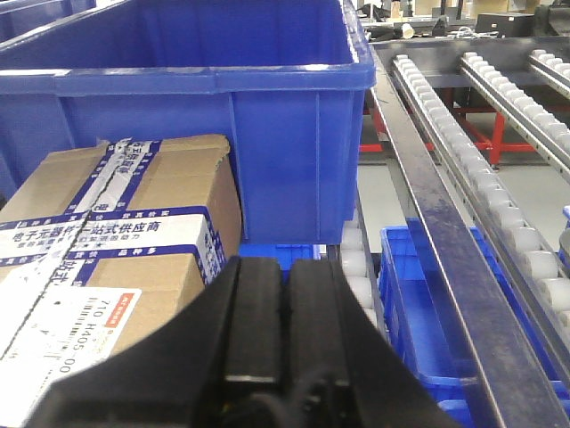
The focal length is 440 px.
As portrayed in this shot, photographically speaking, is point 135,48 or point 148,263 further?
point 135,48

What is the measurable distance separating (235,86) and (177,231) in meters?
0.117

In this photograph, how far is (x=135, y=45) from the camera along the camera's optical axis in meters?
0.688

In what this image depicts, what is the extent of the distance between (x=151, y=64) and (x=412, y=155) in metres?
0.467

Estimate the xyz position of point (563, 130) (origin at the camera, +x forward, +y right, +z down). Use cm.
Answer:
(62.1, 40.7, -8.9)

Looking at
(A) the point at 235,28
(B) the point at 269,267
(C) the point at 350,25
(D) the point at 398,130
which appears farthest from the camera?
(A) the point at 235,28

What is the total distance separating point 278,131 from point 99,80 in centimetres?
13.7

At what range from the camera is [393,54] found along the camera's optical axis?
0.989 metres

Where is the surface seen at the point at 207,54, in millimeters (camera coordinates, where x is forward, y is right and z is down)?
(754, -115, -238)

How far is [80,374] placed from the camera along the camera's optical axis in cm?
6.4

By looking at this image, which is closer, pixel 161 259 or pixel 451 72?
pixel 161 259

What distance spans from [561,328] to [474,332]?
0.387 feet

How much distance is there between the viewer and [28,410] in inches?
7.55

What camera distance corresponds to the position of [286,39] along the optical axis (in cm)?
73.6

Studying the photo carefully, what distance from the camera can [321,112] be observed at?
336 millimetres

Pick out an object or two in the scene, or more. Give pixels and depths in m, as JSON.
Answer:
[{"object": "taped cardboard carton", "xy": [116, 232], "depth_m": 0.276}]

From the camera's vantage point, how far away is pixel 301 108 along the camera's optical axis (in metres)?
0.334

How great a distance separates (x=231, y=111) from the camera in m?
0.336
